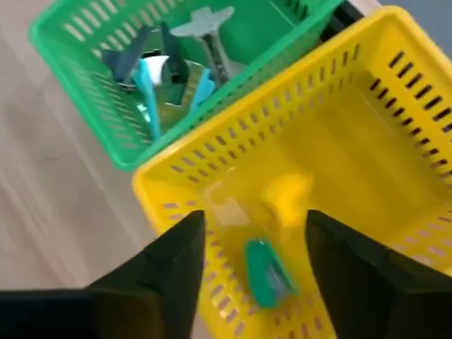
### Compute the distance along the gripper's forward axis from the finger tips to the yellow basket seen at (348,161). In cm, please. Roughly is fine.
8 cm

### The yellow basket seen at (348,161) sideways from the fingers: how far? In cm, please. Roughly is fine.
Right by 6 cm

